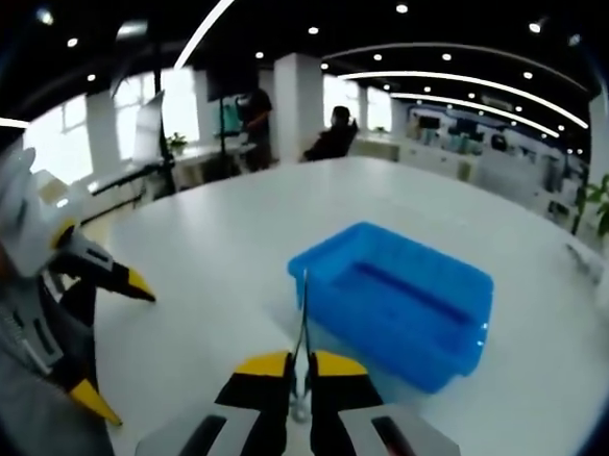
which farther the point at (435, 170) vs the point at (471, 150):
the point at (471, 150)
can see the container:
yes
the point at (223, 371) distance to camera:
14 cm
